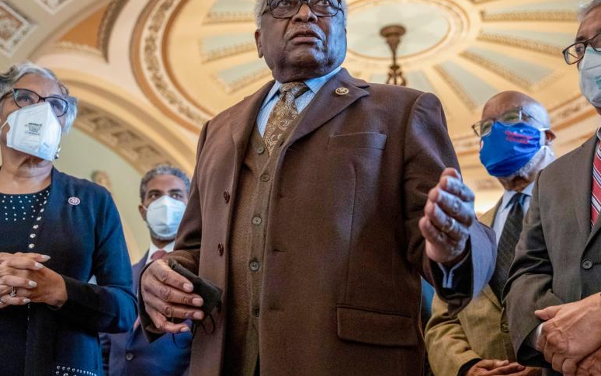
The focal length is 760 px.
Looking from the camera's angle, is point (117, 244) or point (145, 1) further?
point (145, 1)

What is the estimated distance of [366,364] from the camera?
159 cm

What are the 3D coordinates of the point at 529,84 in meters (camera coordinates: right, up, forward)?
(3.21, 1.46, 10.81)

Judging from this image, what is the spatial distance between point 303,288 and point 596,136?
3.98 feet

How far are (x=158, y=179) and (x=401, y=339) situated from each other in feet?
9.24

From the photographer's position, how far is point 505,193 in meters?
3.16

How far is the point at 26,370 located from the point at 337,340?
103 cm

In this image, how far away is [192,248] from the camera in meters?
2.10

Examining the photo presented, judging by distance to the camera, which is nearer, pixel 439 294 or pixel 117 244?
pixel 439 294

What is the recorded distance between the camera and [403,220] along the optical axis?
1777 mm

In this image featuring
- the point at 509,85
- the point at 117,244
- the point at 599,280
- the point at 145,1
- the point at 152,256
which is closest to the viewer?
the point at 599,280

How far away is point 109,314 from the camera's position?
2323 mm

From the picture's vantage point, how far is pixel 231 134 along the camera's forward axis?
2015 millimetres

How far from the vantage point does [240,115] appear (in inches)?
81.0

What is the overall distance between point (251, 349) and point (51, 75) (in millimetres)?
1487

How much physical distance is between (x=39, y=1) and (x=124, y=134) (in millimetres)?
3970

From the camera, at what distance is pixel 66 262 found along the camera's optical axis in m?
2.39

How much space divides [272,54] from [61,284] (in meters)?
0.91

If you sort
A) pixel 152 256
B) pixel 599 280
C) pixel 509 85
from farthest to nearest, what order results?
1. pixel 509 85
2. pixel 152 256
3. pixel 599 280

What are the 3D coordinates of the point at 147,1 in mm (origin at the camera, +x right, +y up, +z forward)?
(-1755, 2139, 8701)

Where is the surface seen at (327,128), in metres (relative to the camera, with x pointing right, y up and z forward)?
(0.06, 0.14, 1.85)

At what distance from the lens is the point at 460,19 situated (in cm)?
957

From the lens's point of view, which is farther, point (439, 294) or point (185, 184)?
point (185, 184)
